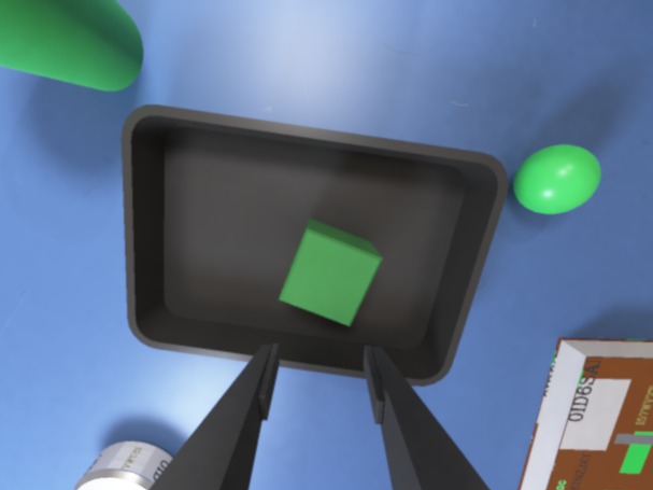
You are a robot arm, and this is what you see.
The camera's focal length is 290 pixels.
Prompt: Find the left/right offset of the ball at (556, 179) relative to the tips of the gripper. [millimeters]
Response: 128 millimeters to the right

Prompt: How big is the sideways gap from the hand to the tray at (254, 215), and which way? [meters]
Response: 0.048 meters to the left

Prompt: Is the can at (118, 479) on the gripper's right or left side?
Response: Left

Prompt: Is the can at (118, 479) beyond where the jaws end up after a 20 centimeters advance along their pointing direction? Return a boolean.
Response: False

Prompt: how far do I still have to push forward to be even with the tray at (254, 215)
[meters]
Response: ~0.110 meters

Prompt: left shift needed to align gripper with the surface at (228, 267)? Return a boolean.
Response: True

